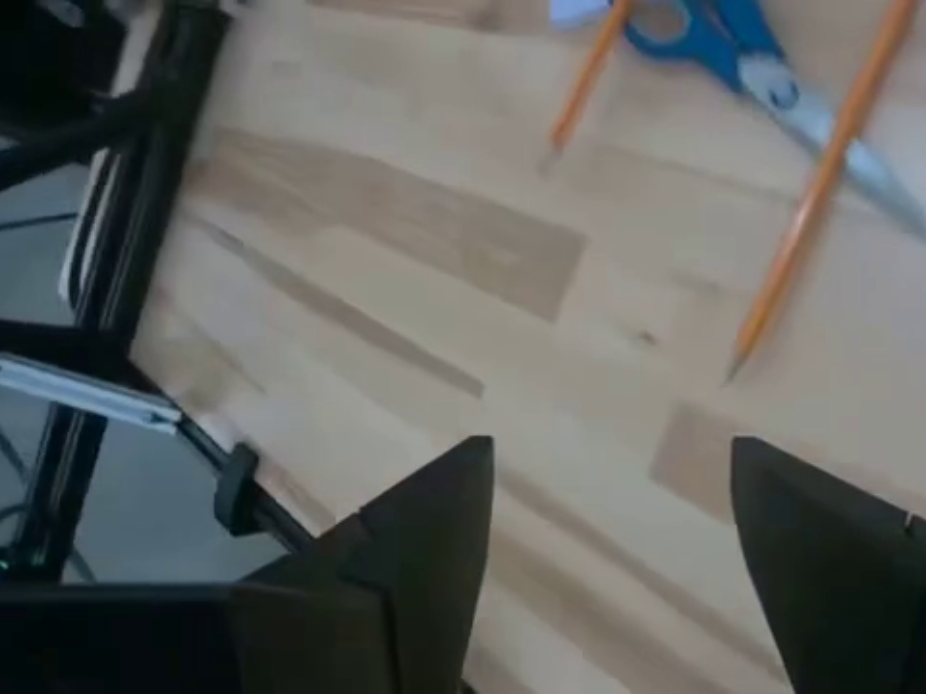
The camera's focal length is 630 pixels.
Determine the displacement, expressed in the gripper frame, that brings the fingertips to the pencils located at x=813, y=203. Right: 92mm, up: 23mm, forward: 158mm
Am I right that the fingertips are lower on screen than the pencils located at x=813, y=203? Yes
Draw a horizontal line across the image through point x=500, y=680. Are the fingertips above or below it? Above
